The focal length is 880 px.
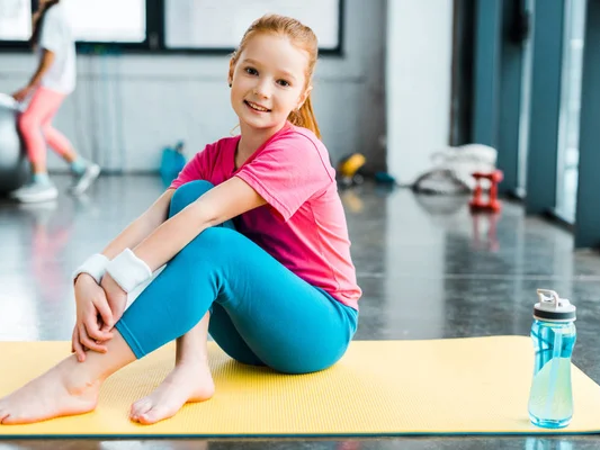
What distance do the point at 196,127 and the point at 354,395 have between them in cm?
544

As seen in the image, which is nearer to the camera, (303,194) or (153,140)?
(303,194)

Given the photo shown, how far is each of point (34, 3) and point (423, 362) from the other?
221 inches

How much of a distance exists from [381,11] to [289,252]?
550 cm

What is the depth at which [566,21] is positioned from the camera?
4607 mm

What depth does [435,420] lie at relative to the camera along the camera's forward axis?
5.22 feet

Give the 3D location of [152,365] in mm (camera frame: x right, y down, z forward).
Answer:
(-321, 305, 1910)

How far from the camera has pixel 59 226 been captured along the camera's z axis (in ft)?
13.5

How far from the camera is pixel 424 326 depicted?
236cm

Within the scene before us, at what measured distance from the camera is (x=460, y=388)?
1.77 m

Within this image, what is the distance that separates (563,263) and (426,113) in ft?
10.1

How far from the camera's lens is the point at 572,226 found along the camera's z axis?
13.6 feet

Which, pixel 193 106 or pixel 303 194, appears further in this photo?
pixel 193 106

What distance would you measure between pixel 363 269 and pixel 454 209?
1.80 meters

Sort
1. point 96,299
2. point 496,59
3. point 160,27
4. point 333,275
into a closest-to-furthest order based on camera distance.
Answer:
point 96,299 < point 333,275 < point 496,59 < point 160,27

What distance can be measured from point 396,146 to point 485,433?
4.81 metres

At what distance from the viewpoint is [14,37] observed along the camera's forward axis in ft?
22.3

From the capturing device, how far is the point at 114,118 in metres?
6.91

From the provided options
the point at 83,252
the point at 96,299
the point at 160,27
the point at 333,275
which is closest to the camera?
the point at 96,299

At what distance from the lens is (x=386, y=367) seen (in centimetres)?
192

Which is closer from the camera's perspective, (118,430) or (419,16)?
(118,430)

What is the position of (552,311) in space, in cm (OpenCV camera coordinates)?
(42, 14, 146)

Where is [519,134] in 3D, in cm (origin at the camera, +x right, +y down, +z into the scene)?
(137, -57, 547)
